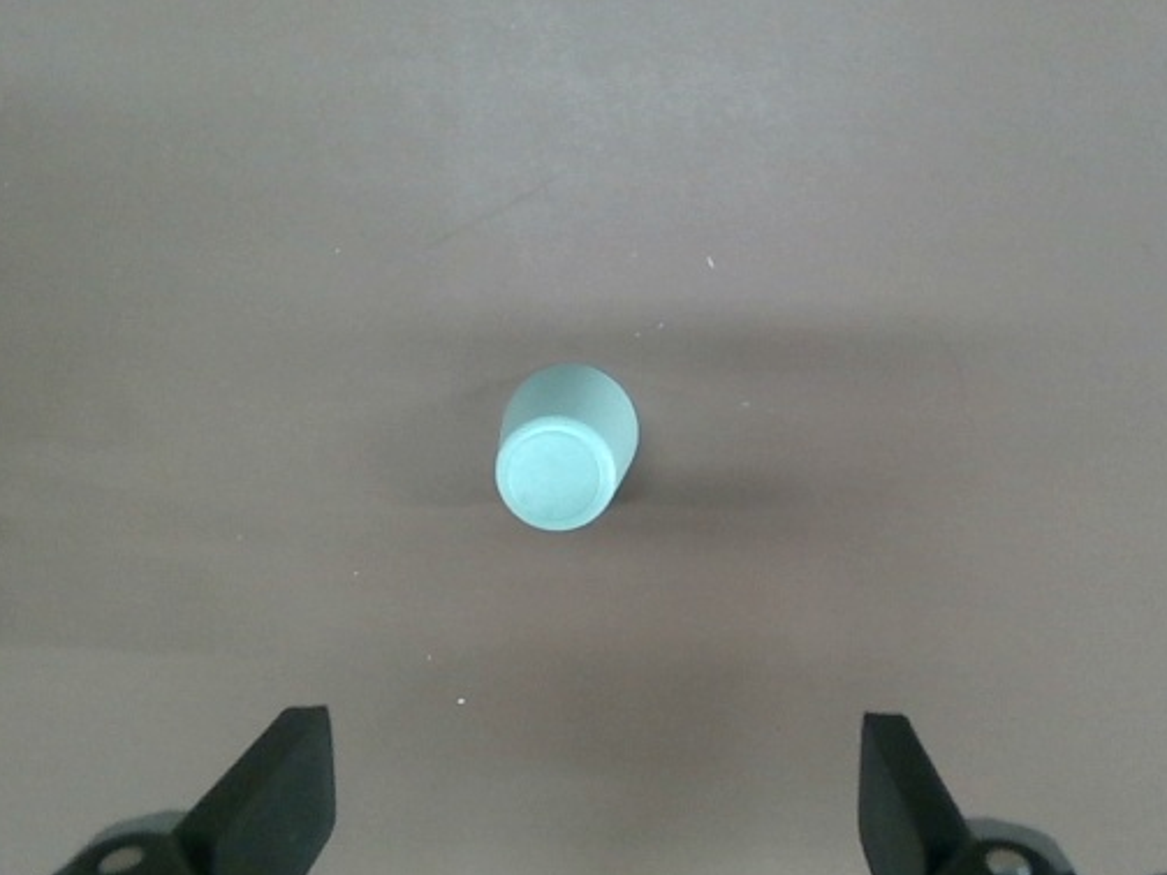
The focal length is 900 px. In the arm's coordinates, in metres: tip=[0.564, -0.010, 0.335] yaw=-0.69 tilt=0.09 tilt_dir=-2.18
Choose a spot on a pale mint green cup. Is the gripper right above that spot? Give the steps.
Pale mint green cup: pixel (570, 429)
Going straight down, the gripper lands at: (635, 393)
Offset right in the picture: about -0.028 m
Offset up in the picture: about 0.000 m
Picture right, in the arm's axes = (cos(yaw), sin(yaw)) = (cos(-0.69), sin(-0.69)) = (0.771, -0.637)
Picture up, in the arm's axes = (-sin(yaw), cos(yaw)) = (0.637, 0.771)
Move = offset right * picture right + offset up * picture up = -0.028 * (0.771, -0.637) + 0.000 * (0.637, 0.771) = (-0.022, 0.018) m
Target = tip + move = (0.564, -0.010) + (-0.022, 0.018) = (0.542, 0.008) m
Distance to move = sqrt((-0.022)^2 + 0.018^2) = 0.028 m
Lined up (within 0.02 m)? 0.028 >= 0.02, so no
